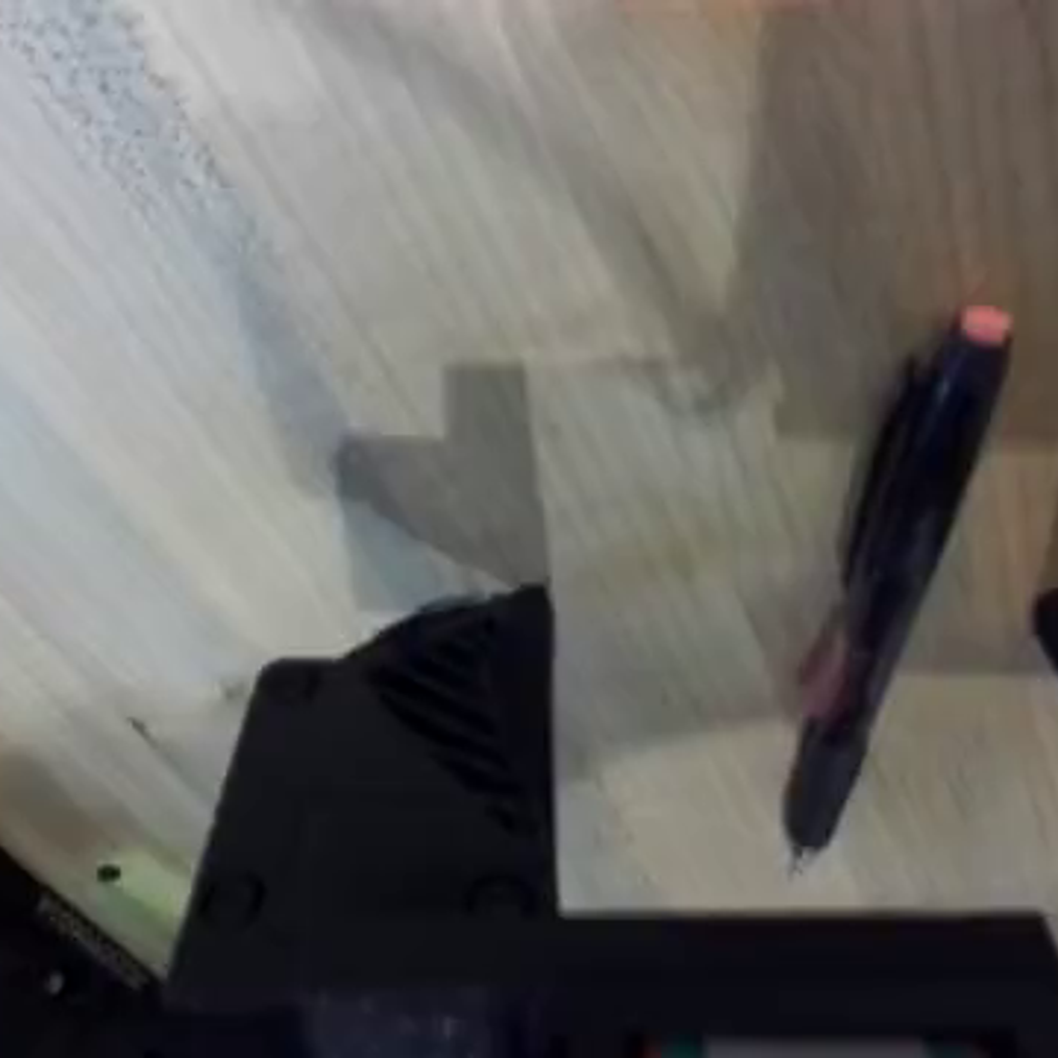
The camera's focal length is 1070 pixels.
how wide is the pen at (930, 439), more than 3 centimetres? no
